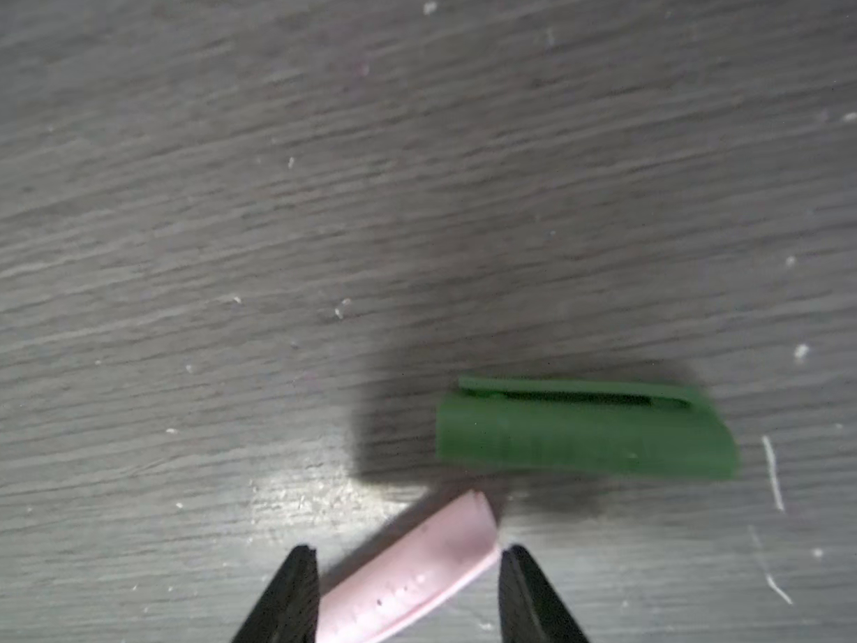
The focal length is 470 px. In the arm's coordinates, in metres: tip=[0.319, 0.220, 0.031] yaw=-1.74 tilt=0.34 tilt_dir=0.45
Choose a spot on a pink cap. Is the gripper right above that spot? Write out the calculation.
Pink cap: pixel (407, 587)
Where the gripper would land: (416, 532)
Error right in the image: about -0.001 m
Error up in the image: about -0.011 m
Image right, in the arm's axes = (cos(yaw), sin(yaw)) = (cos(-1.74), sin(-1.74)) = (-0.168, -0.986)
Image up, in the arm's axes = (-sin(yaw), cos(yaw)) = (0.986, -0.168)
Move = error right * image right + error up * image up = -0.001 * (-0.168, -0.986) + (-0.011) * (0.986, -0.168) = (-0.011, 0.003) m
Goal = tip + move = (0.319, 0.220) + (-0.011, 0.003) = (0.308, 0.223) m
Length of the move = sqrt((-0.011)^2 + 0.003^2) = 0.011 m
Lined up (within 0.02 m)? 0.011 < 0.02, so yes
